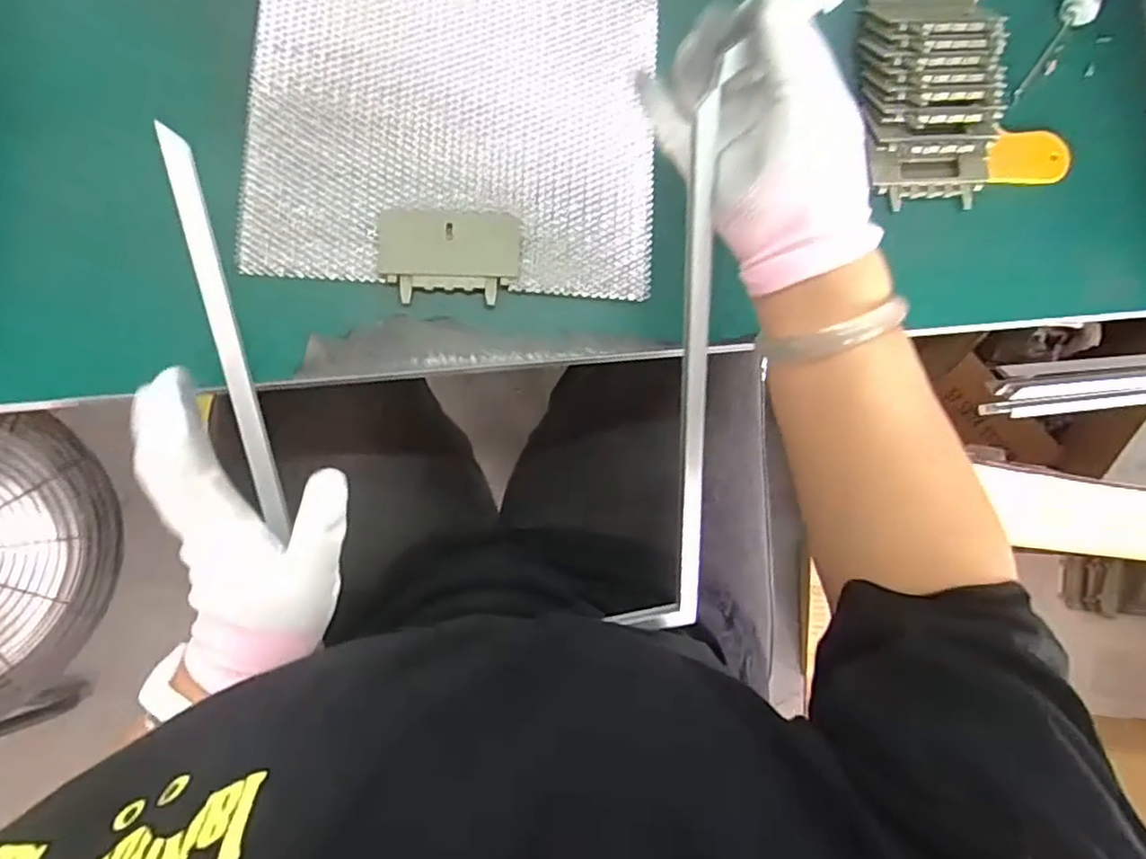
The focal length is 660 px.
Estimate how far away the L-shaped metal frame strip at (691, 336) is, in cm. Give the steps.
Edge pixels: (743, 43), (647, 629)
Real size ≈ 35.8 cm
Apparent size = √((743 - 647)² + (629 - 43)²) = 594 px
Depth = focal length · real size / apparent size = 660 · 35.8 / 594 = 39.8 cm
